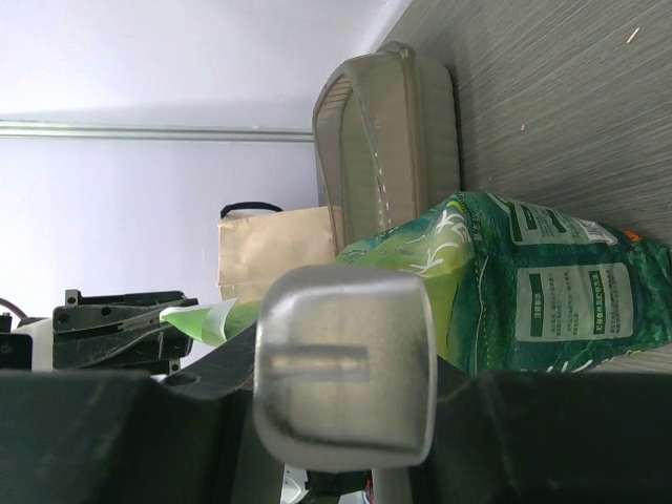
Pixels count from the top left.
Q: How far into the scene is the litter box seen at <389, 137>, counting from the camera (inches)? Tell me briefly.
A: 16.6 inches or so.
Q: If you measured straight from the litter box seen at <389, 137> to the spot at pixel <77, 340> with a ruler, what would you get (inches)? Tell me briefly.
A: Around 13.2 inches, point to point.
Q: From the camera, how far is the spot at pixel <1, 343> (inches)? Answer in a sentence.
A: It's 12.1 inches away.
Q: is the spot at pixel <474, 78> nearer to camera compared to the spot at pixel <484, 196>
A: no
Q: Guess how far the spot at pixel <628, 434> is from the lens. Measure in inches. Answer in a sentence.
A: The depth is 1.2 inches.
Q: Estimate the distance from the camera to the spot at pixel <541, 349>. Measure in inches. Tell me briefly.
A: About 10.0 inches.
